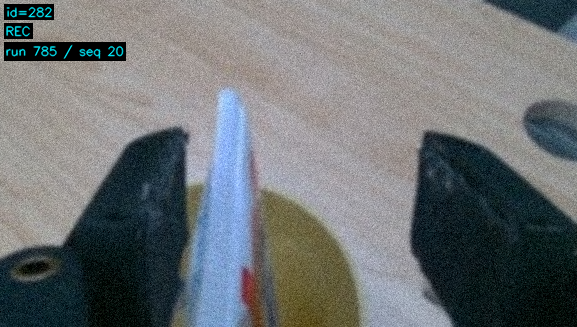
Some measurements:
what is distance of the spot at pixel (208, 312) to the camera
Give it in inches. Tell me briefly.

It's roughly 3.3 in from the lens.

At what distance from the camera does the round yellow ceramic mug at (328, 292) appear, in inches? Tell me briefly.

About 7.3 in.

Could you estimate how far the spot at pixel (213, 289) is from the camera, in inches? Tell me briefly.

It's roughly 3.3 in from the lens.

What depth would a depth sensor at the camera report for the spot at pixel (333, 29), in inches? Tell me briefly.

That's 15.5 in.

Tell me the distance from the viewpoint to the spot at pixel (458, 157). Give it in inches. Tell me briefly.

Roughly 3.7 in.

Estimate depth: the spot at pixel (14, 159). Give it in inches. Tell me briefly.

Looks like 12.2 in.

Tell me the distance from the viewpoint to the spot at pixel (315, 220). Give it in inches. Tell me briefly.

Around 7.1 in.

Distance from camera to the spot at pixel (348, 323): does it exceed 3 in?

Yes.

